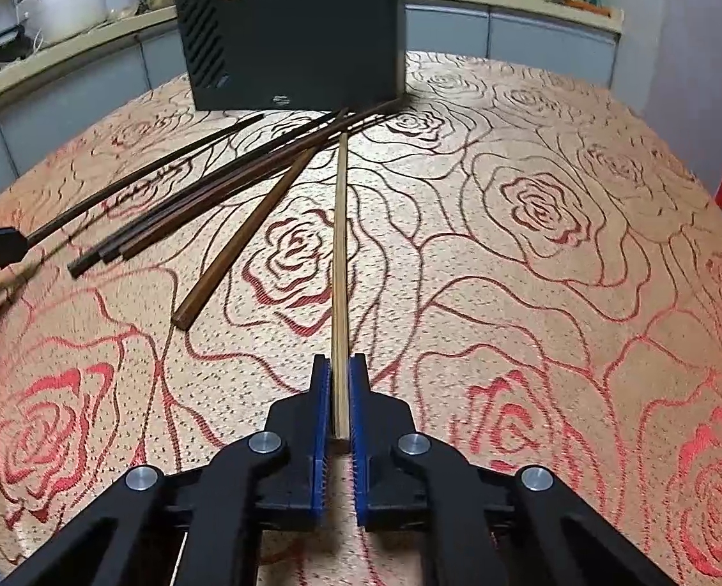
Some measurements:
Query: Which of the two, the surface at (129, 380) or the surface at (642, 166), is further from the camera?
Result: the surface at (642, 166)
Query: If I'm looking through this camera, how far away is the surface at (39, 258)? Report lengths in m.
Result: 0.185 meters
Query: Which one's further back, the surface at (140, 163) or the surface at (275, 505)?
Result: the surface at (140, 163)
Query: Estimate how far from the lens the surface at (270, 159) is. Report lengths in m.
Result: 0.238 meters
